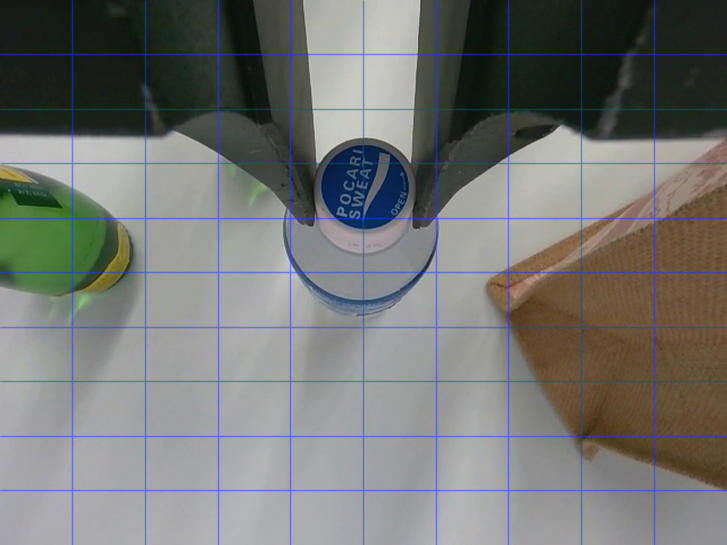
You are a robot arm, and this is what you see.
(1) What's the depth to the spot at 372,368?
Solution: 0.321 meters.
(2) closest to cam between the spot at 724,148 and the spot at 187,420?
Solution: The spot at 724,148.
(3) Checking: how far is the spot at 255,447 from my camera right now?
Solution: 0.308 meters.
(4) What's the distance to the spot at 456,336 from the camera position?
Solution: 0.329 meters.
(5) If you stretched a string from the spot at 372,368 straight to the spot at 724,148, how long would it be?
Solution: 0.233 meters.
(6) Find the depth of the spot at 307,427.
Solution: 0.312 meters.
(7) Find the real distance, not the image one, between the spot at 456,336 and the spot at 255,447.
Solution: 0.163 meters.
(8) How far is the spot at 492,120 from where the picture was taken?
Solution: 0.063 meters.
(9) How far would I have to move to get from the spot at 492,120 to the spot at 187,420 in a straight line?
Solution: 0.308 meters.
